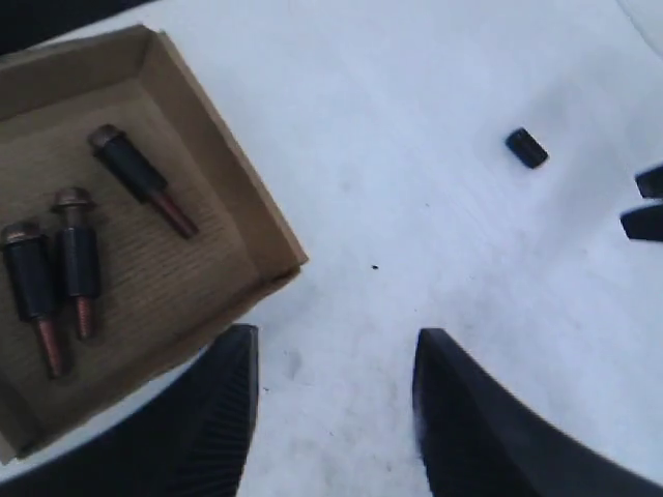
Prompt: How far off is the point at <350, 260> from whoever took this picture?
Response: In this image, the depth of the point at <350, 260> is roughly 32.8 centimetres.

Prompt: Report the depth value at the point at <423, 391>.
Response: The distance between the lens and the point at <423, 391> is 11.3 centimetres.

Prompt: The point at <181, 321> from the point at <423, 391>, distance?
Response: A straight line from the point at <181, 321> to the point at <423, 391> would be 18.7 centimetres long.

Prompt: How far away does the point at <348, 172> sit from the point where this was shot?
Response: Looking through the camera, the point at <348, 172> is about 34.5 centimetres away.

Prompt: Can you tell how far the point at <558, 83> is from the camera?
Response: The point at <558, 83> has a depth from the camera of 48.4 centimetres.

Prompt: Distance of the point at <558, 83> relative to the point at <60, 83>?
Response: As the crow flies, the point at <60, 83> to the point at <558, 83> is 41.9 centimetres.

Prompt: How far does the point at <52, 126> lie from the point of view of this shot?
Response: The range from the camera to the point at <52, 126> is 26.7 centimetres.

Prompt: How far is the point at <60, 83> from me, looking through this camera?
Response: The depth of the point at <60, 83> is 26.4 centimetres.

